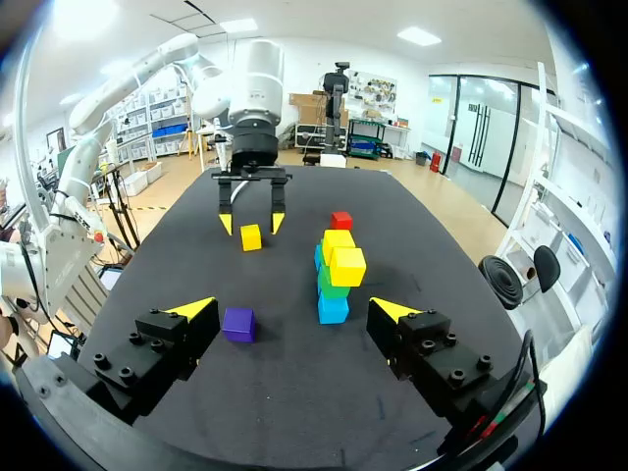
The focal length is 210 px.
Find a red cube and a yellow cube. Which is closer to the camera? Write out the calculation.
Red cube: at (340, 220), depth ≈ 37.7 cm
Yellow cube: at (347, 269), depth ≈ 19.2 cm
Compare the depths: 19.2 < 37.7
Closer: yellow cube
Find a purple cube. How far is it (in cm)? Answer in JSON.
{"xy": [238, 324], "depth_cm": 19.3}
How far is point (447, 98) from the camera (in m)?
2.915
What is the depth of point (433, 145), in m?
3.802
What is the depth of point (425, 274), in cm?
29.9
